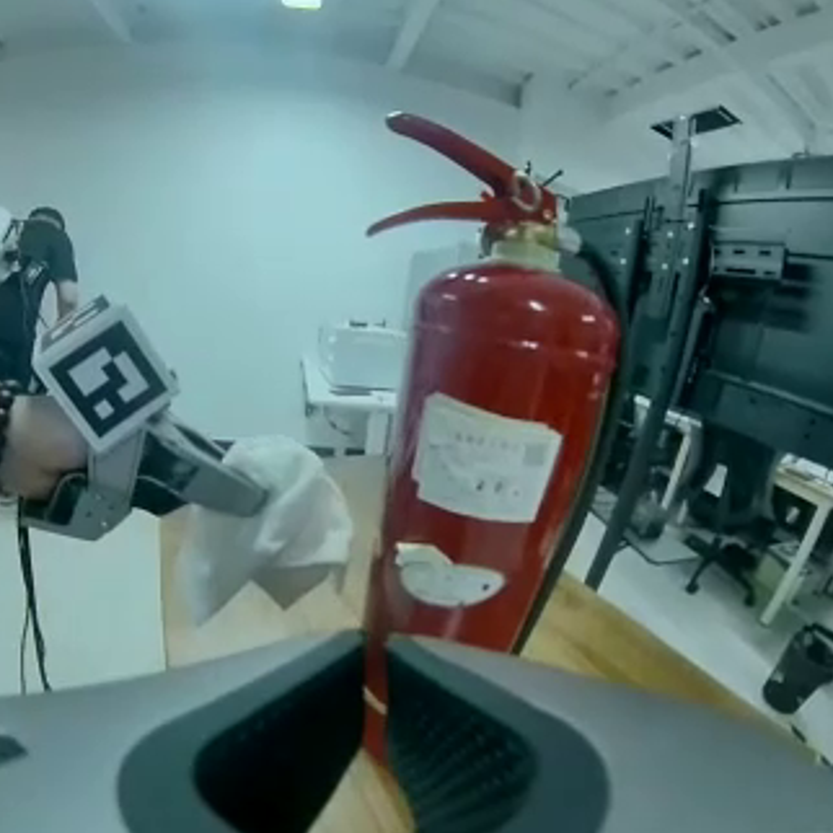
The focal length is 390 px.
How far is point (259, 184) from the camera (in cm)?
203.5
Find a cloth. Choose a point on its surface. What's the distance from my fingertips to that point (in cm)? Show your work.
Where the fingertips would meet: at (350, 611), depth ≈ 10.7 cm
Cloth: at (275, 526), depth ≈ 30.8 cm
Forward = object depth − fingertip depth = 30.8 − 10.7 = 20.1 cm
Right of the fingertips ≈ -7.4 cm
Down from the fingertips ≈ 2.7 cm
Total distance = √(forward² + right² + down²) = √(20.1² + (-7.4)² + 2.7²) = 21.6 cm
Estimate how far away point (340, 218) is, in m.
2.18
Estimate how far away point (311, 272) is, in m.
2.26
